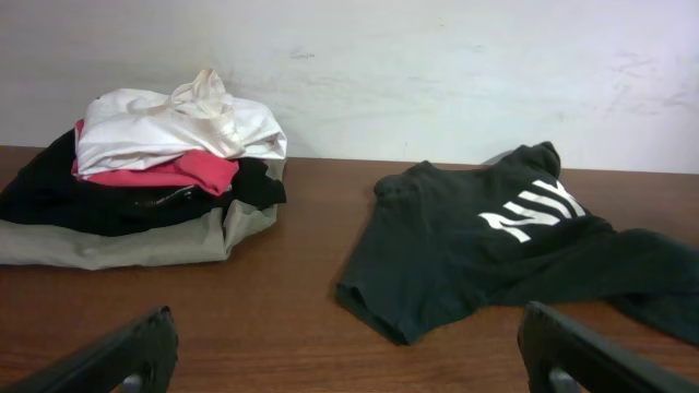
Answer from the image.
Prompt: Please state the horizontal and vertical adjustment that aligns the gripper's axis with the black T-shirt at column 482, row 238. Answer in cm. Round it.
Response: right: 16 cm and down: 16 cm

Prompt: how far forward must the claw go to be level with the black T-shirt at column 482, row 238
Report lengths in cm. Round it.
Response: 29 cm

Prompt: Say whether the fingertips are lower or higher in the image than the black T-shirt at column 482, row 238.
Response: lower

